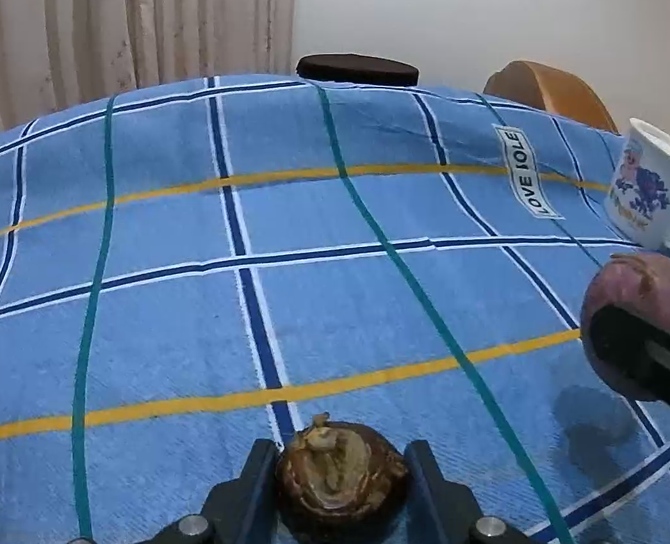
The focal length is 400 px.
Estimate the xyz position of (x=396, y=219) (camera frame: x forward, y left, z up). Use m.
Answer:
(0.238, -0.037, 0.033)

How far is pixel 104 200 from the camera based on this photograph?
0.755 feet

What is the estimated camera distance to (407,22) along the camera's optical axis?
203.1 centimetres

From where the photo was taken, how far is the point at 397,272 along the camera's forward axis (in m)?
0.198

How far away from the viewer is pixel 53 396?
0.410 ft

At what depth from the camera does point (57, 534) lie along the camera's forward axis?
8.4 centimetres

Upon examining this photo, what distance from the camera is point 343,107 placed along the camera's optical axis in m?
0.270

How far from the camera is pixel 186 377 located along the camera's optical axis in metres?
0.140

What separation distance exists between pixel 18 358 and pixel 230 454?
0.389 feet

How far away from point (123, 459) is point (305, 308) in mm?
98

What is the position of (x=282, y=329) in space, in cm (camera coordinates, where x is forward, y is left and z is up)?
(16.2, 2.2, -2.4)

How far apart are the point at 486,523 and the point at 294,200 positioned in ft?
0.681

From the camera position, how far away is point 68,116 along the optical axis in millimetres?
239

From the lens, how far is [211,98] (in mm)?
258

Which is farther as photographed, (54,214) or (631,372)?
(54,214)

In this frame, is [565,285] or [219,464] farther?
[565,285]

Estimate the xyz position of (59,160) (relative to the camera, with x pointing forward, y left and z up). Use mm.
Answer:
(228, 196, 92)

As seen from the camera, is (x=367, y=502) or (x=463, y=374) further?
(x=463, y=374)

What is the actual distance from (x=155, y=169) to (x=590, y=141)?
1.314 ft

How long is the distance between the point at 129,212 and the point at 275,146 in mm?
105

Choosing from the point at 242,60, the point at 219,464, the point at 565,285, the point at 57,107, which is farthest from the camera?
the point at 242,60

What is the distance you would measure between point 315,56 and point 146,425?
87.00 inches

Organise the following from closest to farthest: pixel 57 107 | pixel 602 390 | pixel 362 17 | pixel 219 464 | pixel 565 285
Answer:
1. pixel 219 464
2. pixel 602 390
3. pixel 565 285
4. pixel 57 107
5. pixel 362 17
